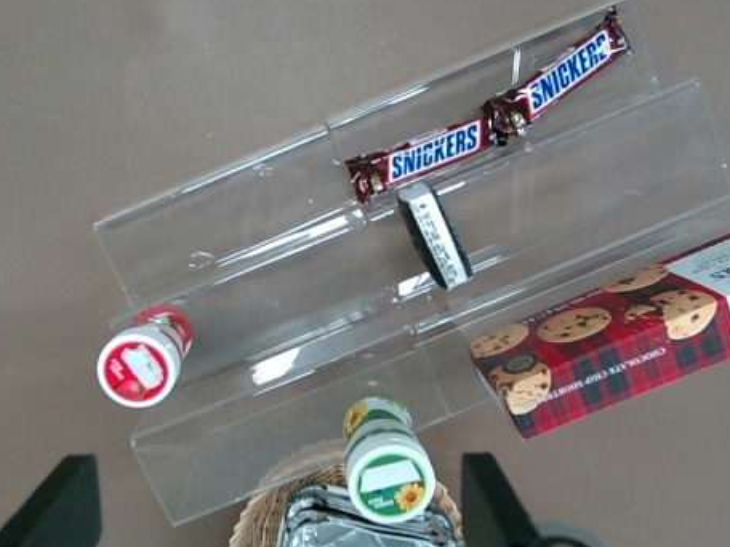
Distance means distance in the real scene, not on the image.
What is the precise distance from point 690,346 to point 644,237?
0.211 meters

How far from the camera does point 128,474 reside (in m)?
0.601

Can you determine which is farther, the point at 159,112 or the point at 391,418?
the point at 159,112

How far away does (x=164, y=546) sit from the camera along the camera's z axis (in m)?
0.620

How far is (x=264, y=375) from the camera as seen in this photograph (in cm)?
54.6

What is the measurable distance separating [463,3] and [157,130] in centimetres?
28.8

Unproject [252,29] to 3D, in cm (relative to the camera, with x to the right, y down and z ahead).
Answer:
(-9.7, -21.2, 53.5)

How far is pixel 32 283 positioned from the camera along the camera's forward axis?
22.00 inches

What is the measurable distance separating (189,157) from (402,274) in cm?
21.8

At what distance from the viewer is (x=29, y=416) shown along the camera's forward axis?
583 millimetres

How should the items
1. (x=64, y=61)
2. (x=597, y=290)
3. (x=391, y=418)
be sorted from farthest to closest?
(x=64, y=61) > (x=597, y=290) > (x=391, y=418)

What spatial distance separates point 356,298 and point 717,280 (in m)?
0.292

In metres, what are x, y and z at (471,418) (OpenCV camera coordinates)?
(0.101, 0.138, 0.620)

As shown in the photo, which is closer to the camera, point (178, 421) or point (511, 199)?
point (178, 421)

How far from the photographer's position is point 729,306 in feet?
1.198

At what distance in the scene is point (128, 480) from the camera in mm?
603

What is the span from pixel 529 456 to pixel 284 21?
46.2 cm

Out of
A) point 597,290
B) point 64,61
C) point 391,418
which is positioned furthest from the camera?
point 64,61

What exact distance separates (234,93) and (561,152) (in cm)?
29.3

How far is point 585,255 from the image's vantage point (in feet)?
1.903

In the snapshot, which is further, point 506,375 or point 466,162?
point 466,162

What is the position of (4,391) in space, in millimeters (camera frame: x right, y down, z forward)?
(-333, 109, 576)

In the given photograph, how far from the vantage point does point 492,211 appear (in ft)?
1.901
